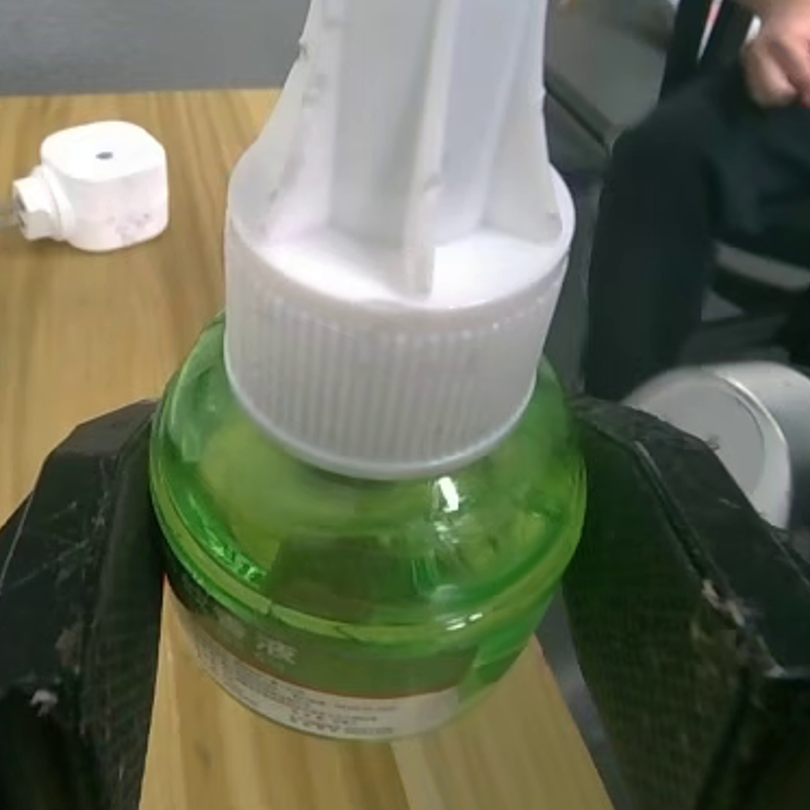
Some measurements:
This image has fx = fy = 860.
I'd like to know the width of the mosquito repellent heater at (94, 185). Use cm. Best guess: 7.1 centimeters.
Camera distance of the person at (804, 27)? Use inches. Its depth is about 33.2 inches.
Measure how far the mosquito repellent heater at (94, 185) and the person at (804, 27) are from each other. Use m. Just about 0.792 meters.
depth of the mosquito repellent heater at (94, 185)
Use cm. Roughly 39.0 centimeters.
